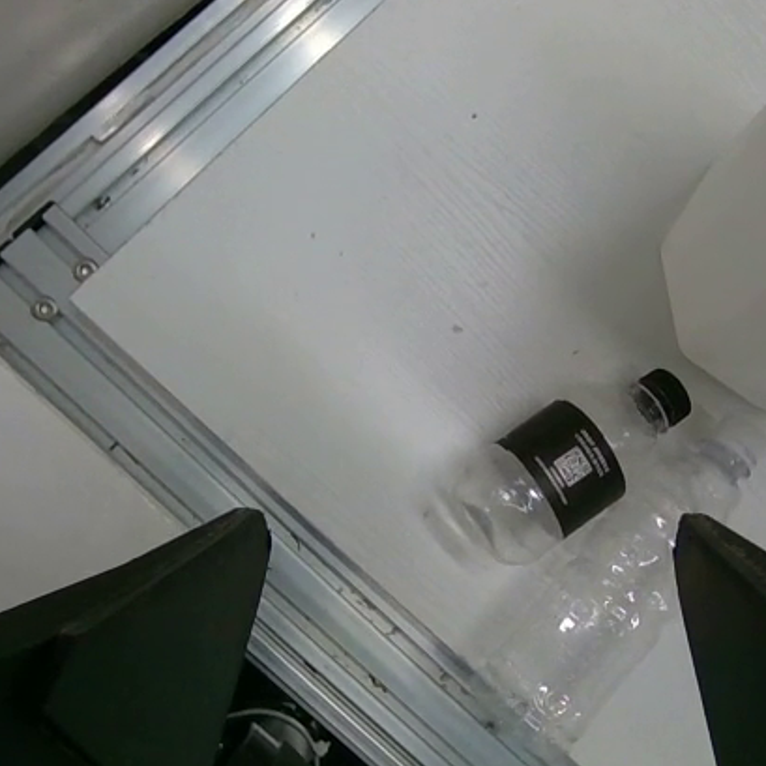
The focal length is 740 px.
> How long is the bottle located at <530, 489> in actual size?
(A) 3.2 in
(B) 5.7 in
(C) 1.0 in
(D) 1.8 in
B
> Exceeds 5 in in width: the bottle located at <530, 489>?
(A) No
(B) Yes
A
